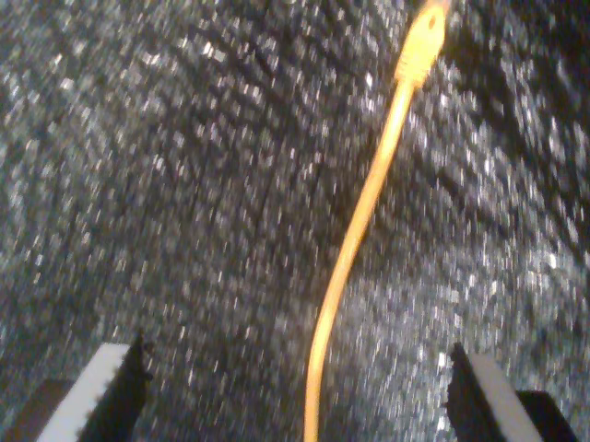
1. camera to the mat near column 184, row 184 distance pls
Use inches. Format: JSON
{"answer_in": 9.1}
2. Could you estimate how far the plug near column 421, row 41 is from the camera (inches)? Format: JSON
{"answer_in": 8.6}
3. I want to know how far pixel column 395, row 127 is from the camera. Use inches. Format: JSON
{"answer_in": 8.8}
